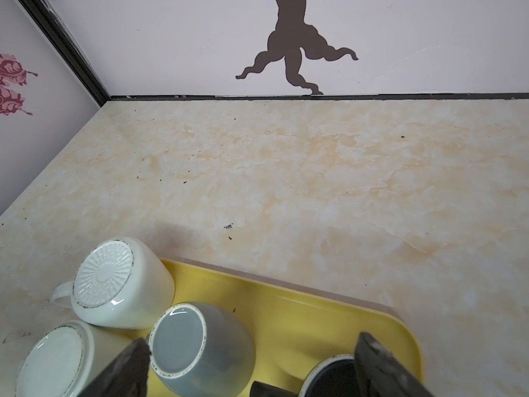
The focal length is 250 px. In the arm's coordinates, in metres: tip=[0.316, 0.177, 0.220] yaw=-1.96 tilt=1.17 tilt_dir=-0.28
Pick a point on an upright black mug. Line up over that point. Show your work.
Upright black mug: pixel (329, 392)
Spot straight below the gripper: (294, 391)
Offset right in the picture ≈ 0.025 m
Offset up in the picture ≈ -0.002 m
Picture right, in the arm's axes = (cos(yaw), sin(yaw)) = (cos(-1.96), sin(-1.96)) = (-0.379, -0.925)
Picture up, in the arm's axes = (-sin(yaw), cos(yaw)) = (0.925, -0.379)
Move = offset right · picture right + offset up · picture up = 0.025 · (-0.379, -0.925) + (-0.002) · (0.925, -0.379) = (-0.011, -0.022) m
New position = tip + move = (0.316, 0.177) + (-0.011, -0.022) = (0.305, 0.155) m
Length of the move = √((-0.011)² + (-0.022)²) = 0.025 m
Lined up to begin with (within 0.02 m)? 0.025 ≥ 0.02, so no
